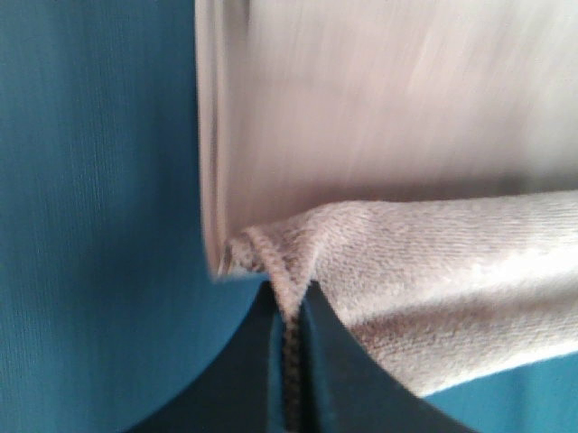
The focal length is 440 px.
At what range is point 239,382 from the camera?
0.238 ft

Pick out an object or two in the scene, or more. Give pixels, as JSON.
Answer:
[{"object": "towel", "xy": [433, 289]}]

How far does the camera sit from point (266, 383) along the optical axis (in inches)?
2.84

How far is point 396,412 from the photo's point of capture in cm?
6.3

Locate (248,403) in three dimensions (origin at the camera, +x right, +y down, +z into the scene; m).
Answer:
(-0.006, 0.030, 0.066)

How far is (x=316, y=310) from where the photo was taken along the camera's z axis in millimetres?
98

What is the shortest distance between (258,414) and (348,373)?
19mm

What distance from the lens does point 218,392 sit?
0.069 metres

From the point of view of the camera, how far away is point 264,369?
7.6 centimetres

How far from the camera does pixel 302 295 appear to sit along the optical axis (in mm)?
106

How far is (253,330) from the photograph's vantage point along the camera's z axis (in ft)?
0.294

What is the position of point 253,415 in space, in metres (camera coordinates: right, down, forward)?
(-0.005, 0.030, 0.062)
